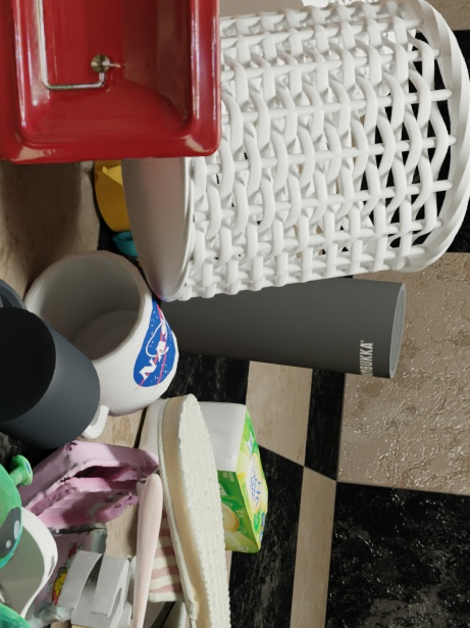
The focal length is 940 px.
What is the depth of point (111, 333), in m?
0.62
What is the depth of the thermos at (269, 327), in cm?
84.0
